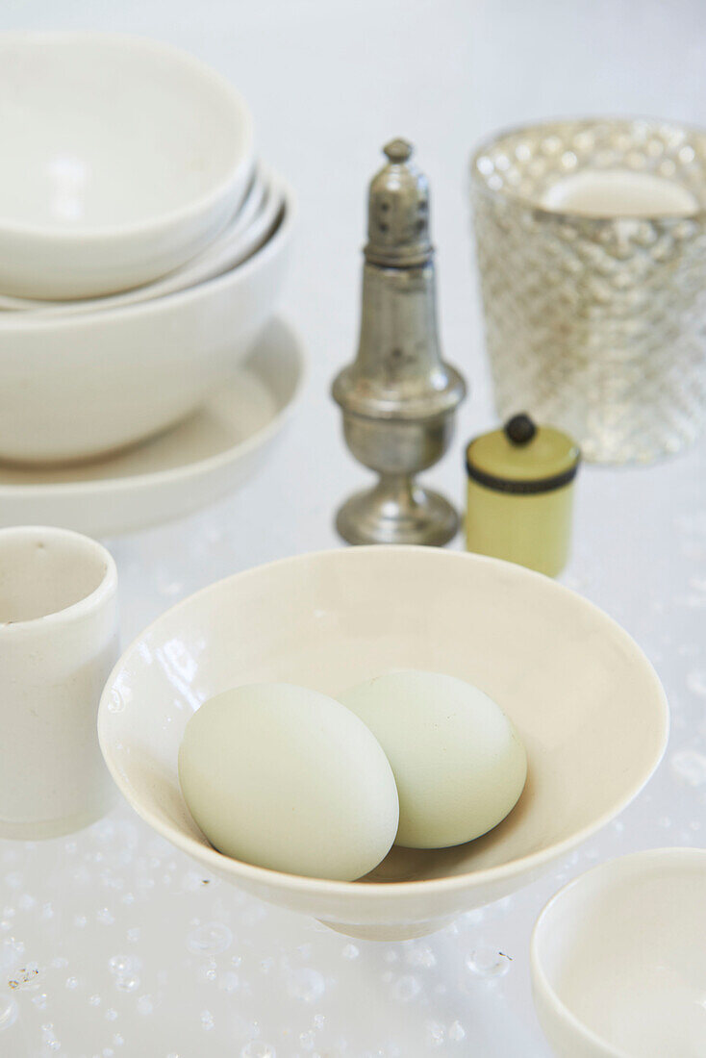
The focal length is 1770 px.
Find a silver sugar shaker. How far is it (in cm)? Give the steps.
Pixel: (399, 371)
Endpoints: (396, 542), (399, 139)
Apparent size = sqrt((399 - 396)^2 + (542 - 139)^2) = 403 px
True size: about 12.2 cm
Distance from the camera = focal length * true size / apparent size = 1770 * 12.2 / 403 = 53.6 cm
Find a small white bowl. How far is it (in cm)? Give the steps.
Pixel: (374, 636)
Endpoints: (107, 687), (666, 729)
Apparent size = sqrt((666 - 107)^2 + (729 - 687)^2) = 561 px
True size: about 13.5 cm
Distance from the camera = focal length * true size / apparent size = 1770 * 13.5 / 561 = 42.6 cm
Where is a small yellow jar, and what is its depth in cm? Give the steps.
Pixel: (520, 495)
Endpoints: (518, 415), (523, 565)
Apparent size = sqrt((523 - 518)^2 + (565 - 415)^2) = 150 px
True size: about 4.4 cm
Distance from the camera = focal length * true size / apparent size = 1770 * 4.4 / 150 = 51.9 cm
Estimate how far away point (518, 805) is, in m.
0.412
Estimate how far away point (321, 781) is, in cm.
38.0
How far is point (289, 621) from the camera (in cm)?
45.1
